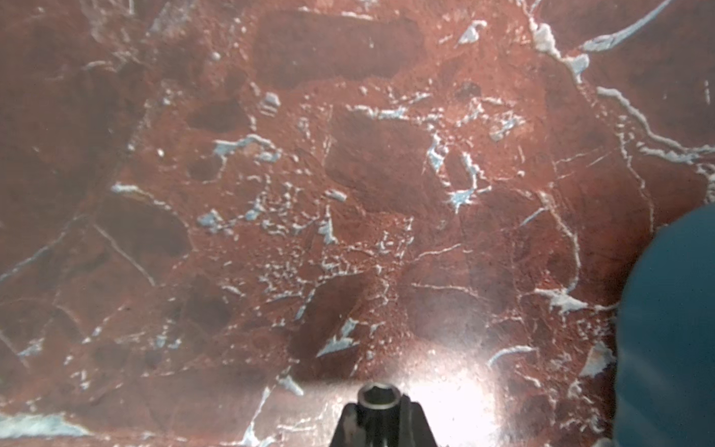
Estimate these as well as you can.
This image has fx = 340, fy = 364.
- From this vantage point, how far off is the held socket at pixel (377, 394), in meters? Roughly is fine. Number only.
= 0.09
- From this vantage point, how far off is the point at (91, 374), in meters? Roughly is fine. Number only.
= 0.12
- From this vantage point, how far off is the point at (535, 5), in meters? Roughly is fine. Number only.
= 0.11
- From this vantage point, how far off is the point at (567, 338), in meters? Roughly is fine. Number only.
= 0.12
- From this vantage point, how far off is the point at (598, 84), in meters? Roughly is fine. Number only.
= 0.11
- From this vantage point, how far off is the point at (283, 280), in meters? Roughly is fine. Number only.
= 0.12
